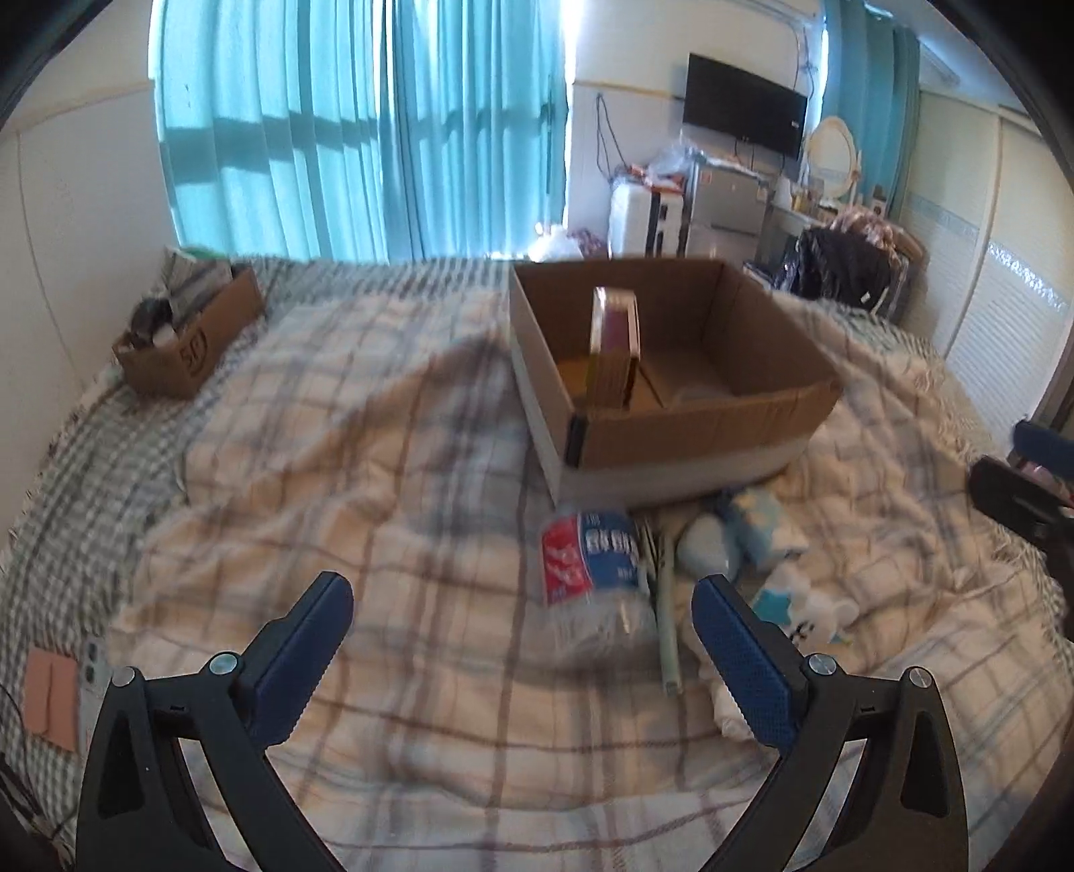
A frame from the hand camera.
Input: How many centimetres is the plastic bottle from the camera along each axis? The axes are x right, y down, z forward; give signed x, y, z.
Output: (3.7, 5.5, 21.2)
